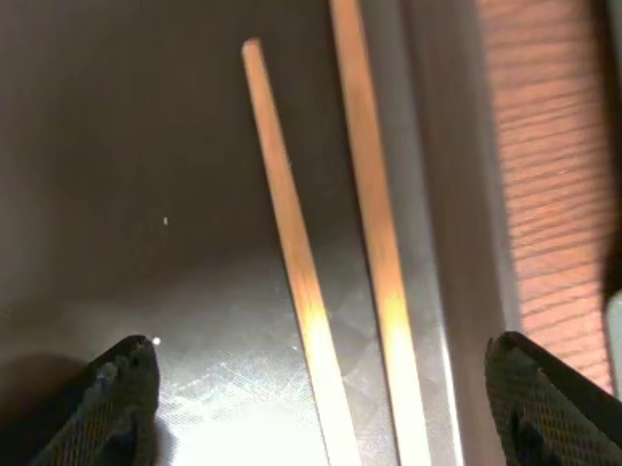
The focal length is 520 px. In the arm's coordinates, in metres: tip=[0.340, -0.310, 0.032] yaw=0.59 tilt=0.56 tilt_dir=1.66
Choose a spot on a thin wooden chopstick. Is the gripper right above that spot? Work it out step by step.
Thin wooden chopstick: at (311, 312)
Going straight down, the gripper lands at: (278, 317)
Gap right in the picture ≈ 0.008 m
Gap up in the picture ≈ 0.002 m
Picture right, in the arm's axes = (cos(yaw), sin(yaw)) = (cos(0.59), sin(0.59)) = (0.831, 0.556)
Picture up, in the arm's axes = (-sin(yaw), cos(yaw)) = (-0.556, 0.831)
Move = gap right × picture right + gap up × picture up = 0.008 × (0.831, 0.556) + 0.002 × (-0.556, 0.831) = (0.006, 0.006) m
Target = tip + move = (0.340, -0.310) + (0.006, 0.006) = (0.346, -0.304) m
Distance to move = √(0.006² + 0.006²) = 0.008 m
Lined up (within 0.02 m)? 0.008 < 0.02, so yes
